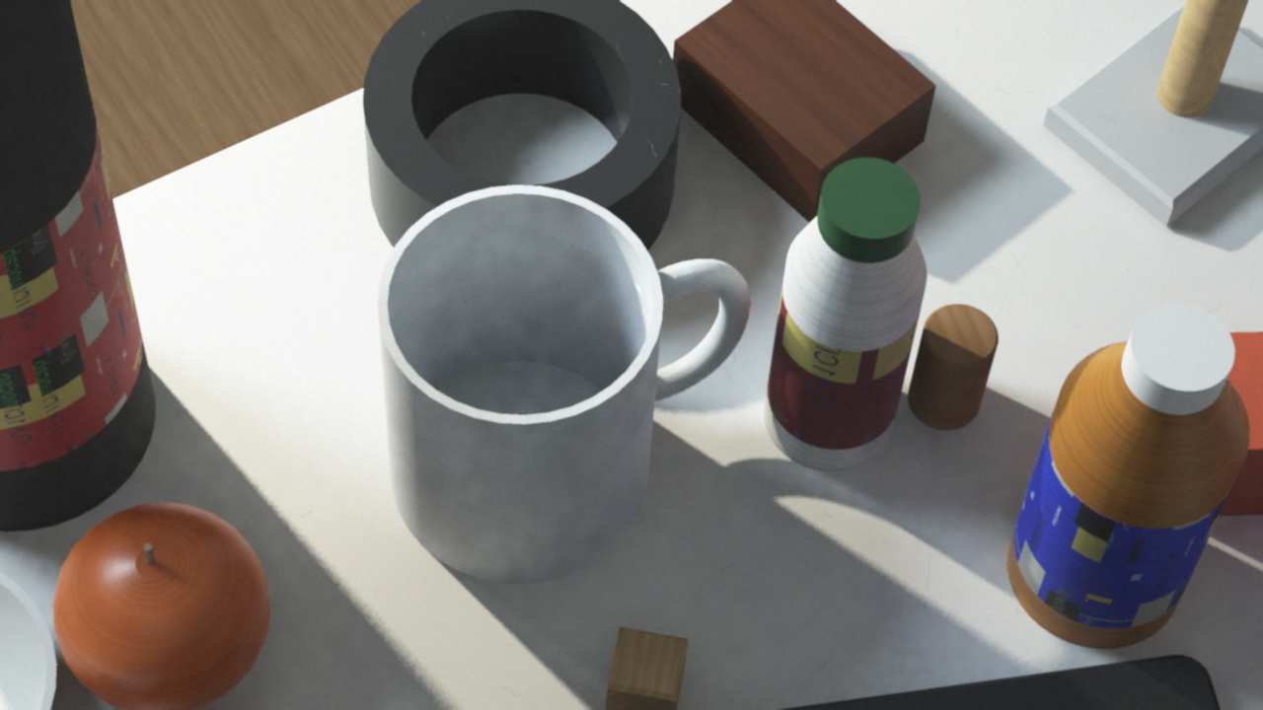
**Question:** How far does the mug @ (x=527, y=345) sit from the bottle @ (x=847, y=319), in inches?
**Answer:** That's roughly 5.2 in.

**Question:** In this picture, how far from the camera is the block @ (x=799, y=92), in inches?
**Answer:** Close to 37.5 in.

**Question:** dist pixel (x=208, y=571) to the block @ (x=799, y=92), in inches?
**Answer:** About 11.0 in, straight-line.

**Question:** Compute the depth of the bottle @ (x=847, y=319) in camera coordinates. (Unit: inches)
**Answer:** 32.8 in, roughly.

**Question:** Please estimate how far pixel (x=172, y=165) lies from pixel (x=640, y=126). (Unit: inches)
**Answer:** Roughly 49.4 in.

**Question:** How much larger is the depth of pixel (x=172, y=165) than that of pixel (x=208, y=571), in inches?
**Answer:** Depth difference is 51.4 in.

